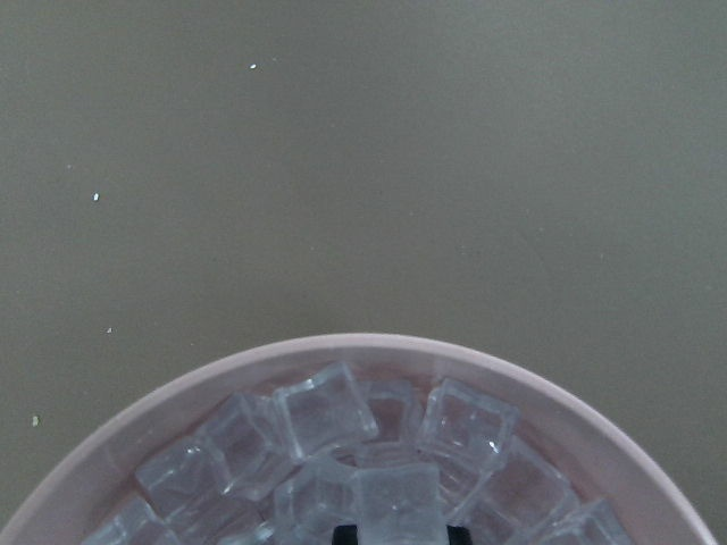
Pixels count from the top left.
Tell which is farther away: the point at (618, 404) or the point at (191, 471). the point at (618, 404)
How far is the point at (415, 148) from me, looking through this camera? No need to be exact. 249 mm
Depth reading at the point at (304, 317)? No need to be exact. 232 mm
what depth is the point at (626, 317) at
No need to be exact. 238 mm
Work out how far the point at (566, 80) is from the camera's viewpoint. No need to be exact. 259 mm
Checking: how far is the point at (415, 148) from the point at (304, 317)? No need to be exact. 95 mm
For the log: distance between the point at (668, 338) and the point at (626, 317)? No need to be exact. 21 mm
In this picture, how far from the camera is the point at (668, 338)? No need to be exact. 237 mm
